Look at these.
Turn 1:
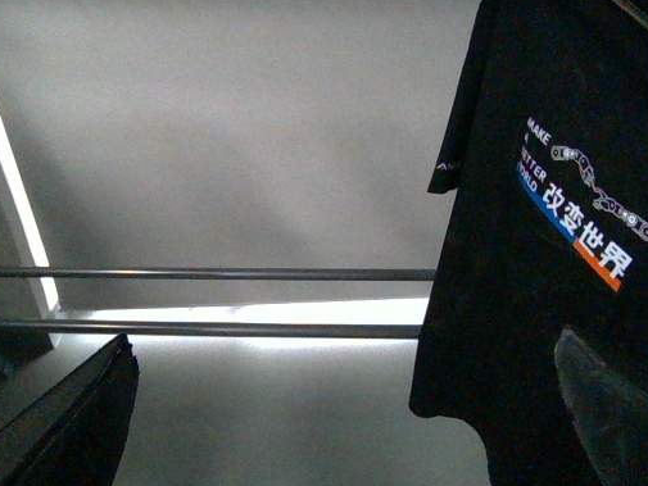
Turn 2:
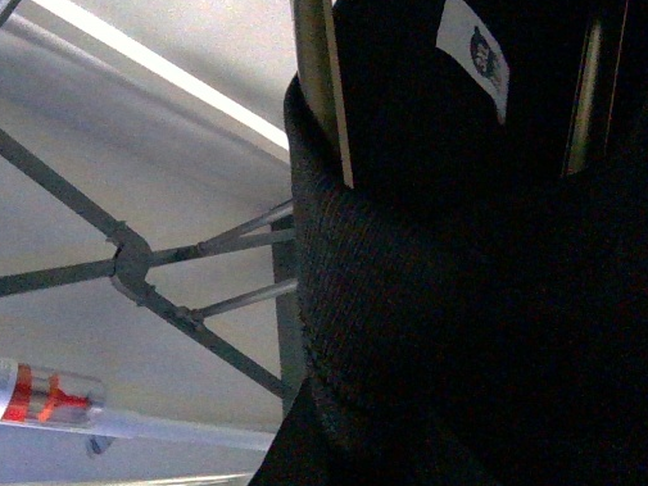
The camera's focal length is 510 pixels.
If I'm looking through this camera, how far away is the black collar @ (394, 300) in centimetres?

6.1 cm

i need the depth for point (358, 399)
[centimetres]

6.6 cm

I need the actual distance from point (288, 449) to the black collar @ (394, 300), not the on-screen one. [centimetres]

2.3 cm

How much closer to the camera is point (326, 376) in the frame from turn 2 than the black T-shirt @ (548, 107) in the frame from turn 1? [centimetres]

48.3 cm

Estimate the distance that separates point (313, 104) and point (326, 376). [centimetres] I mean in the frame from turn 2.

3.8 cm

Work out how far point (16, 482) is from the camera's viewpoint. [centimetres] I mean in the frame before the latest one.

6.3 cm

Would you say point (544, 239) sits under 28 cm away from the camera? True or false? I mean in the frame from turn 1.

false

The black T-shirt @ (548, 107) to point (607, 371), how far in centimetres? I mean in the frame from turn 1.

52.9 cm

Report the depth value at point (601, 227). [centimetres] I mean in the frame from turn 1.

50.4 cm

